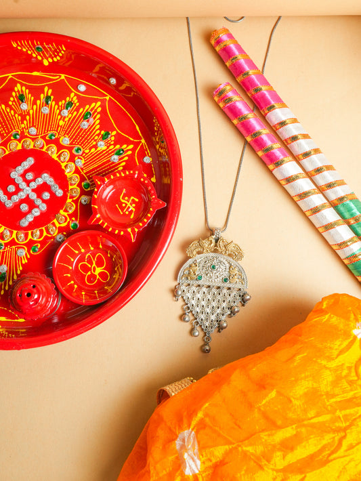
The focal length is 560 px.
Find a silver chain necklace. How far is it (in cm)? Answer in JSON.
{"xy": [212, 255], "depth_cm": 45.2}
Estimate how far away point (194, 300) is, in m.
0.45
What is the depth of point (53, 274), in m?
0.43
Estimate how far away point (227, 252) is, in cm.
45.5
